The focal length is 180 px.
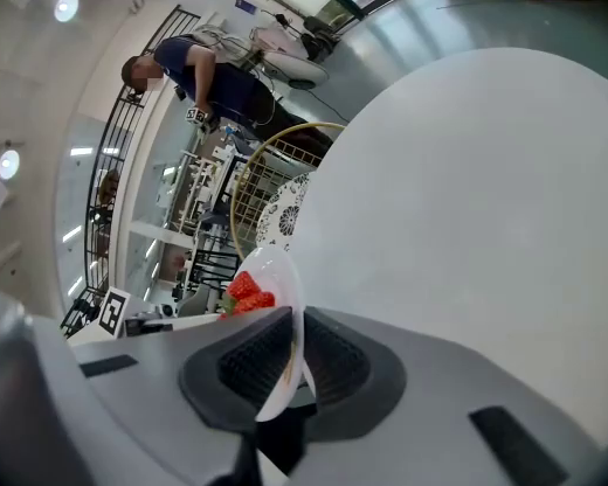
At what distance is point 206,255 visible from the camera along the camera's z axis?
2471mm

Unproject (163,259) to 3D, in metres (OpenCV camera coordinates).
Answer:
(-3.822, 0.543, 4.051)

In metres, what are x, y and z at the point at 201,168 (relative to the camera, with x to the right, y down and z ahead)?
(-2.425, -1.720, 3.578)

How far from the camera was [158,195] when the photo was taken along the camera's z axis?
3473 millimetres

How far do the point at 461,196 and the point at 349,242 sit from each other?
5.38 inches

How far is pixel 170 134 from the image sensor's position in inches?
124.70

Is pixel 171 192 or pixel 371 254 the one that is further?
pixel 171 192

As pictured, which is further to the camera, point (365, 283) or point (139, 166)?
point (139, 166)

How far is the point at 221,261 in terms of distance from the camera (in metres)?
2.626

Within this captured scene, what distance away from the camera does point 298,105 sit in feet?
9.191

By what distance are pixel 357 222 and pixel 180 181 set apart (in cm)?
489.5

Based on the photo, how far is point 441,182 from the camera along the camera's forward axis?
145mm

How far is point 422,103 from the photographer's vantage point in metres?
0.166

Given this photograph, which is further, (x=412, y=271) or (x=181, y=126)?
(x=181, y=126)

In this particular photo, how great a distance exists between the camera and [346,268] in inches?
8.63

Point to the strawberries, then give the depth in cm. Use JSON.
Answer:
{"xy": [248, 293], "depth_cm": 14.1}

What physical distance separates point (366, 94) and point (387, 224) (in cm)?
211.0

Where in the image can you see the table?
(486, 223)

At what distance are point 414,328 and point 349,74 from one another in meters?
2.910
